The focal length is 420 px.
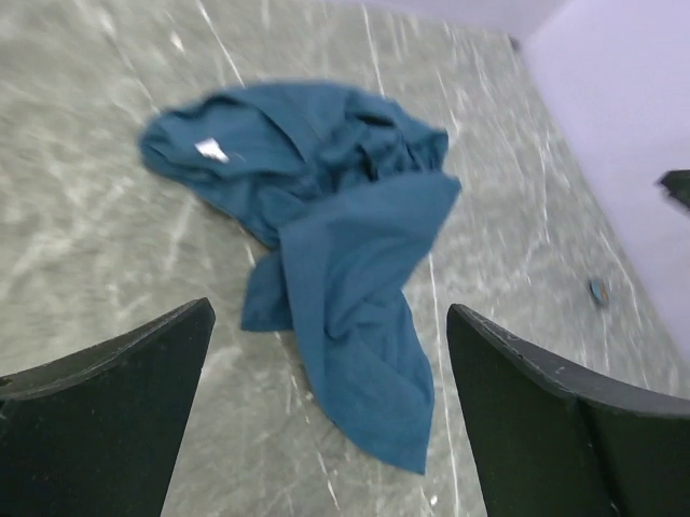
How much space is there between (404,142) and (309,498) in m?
0.32

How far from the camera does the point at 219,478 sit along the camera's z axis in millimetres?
290

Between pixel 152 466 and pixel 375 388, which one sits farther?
pixel 375 388

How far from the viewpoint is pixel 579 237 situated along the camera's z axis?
62.0 cm

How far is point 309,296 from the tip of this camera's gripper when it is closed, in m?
0.18

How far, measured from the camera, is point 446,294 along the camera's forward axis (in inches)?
17.80

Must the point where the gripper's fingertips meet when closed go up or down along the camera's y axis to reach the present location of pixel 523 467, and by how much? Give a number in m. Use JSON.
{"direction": "down", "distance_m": 0.025}

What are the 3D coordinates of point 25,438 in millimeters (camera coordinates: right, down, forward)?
(-49, 28, 65)

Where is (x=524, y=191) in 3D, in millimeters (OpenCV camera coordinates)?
(257, -100, 596)

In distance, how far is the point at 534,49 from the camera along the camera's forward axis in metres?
0.77

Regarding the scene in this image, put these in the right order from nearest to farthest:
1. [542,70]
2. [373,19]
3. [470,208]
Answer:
[470,208]
[373,19]
[542,70]

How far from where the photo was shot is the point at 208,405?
0.30 m

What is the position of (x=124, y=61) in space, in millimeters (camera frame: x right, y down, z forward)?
(-196, -179, 374)

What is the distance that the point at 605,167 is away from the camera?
0.70 meters

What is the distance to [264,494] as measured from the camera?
0.982 ft

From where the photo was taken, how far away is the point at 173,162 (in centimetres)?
32.3

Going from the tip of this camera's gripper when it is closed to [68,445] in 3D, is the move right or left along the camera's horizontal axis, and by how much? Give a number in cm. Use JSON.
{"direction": "left", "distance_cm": 4.3}

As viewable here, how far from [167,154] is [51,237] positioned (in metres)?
0.10

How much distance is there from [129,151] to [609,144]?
715mm

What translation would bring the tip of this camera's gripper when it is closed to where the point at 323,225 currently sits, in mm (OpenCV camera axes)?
(-9, -45, 172)

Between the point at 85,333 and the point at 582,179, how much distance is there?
723 millimetres

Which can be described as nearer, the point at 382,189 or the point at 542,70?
the point at 382,189

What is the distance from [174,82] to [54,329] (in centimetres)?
24.3

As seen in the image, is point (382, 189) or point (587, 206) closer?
point (382, 189)

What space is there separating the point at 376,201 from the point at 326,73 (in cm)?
22.4

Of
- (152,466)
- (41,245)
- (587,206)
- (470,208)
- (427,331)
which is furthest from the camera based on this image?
(587,206)

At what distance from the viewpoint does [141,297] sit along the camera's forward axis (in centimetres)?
30.9
